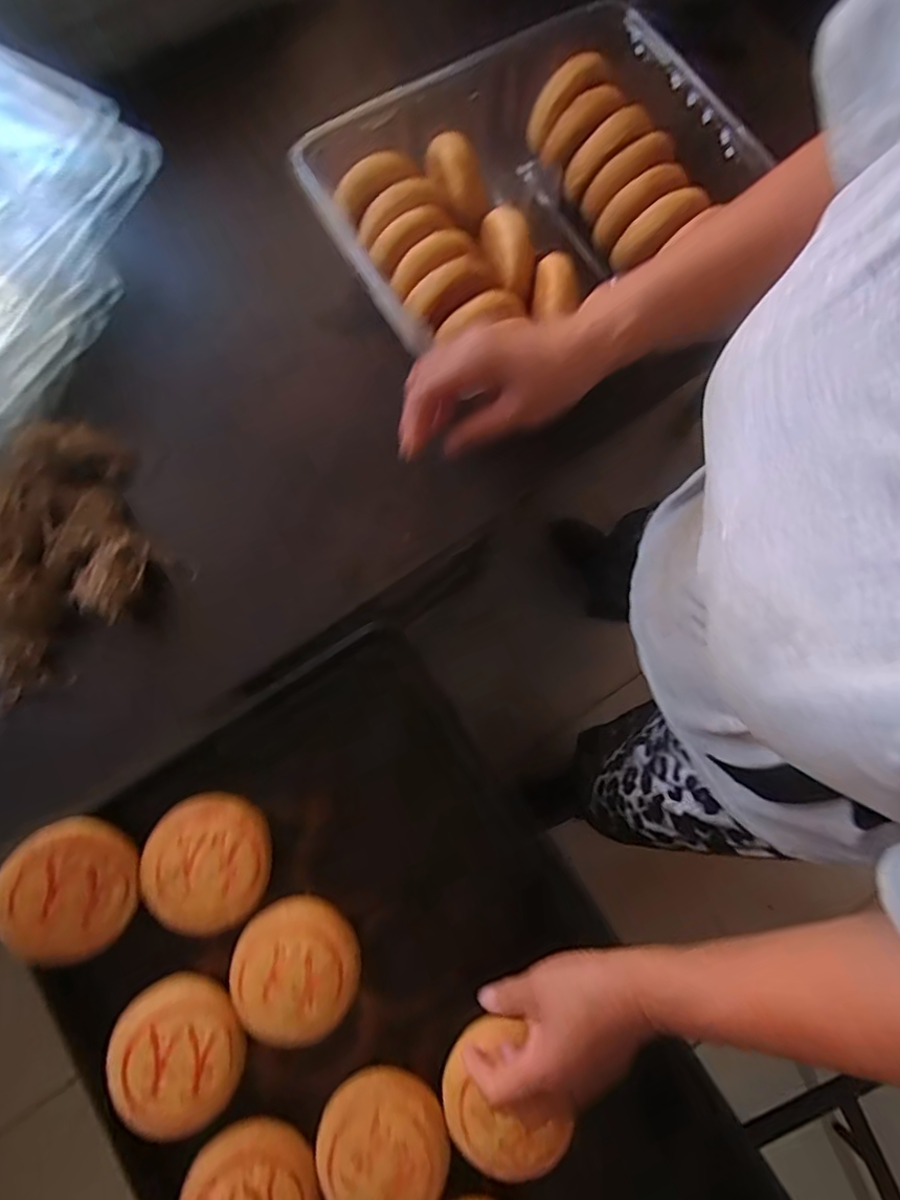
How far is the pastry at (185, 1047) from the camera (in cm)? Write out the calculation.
Opposite edges: (176, 973), (176, 1140)
Actual size: about 12.8 cm
Apparent size = 1140 - 973 = 167 px
Focal length: about 590 px
Depth = focal length * actual size / apparent size = 590 * 12.8 / 167 = 45.2 cm
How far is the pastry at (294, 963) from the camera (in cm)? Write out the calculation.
Opposite edges: (297, 895), (297, 1048)
Actual size: about 12.2 cm
Apparent size = 1048 - 895 = 153 px
Depth = focal length * actual size / apparent size = 590 * 12.2 / 153 = 47.0 cm
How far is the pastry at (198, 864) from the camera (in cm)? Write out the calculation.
Opposite edges: (205, 793), (205, 937)
Actual size: about 11.9 cm
Apparent size = 937 - 793 = 144 px
Depth = focal length * actual size / apparent size = 590 * 11.9 / 144 = 48.8 cm
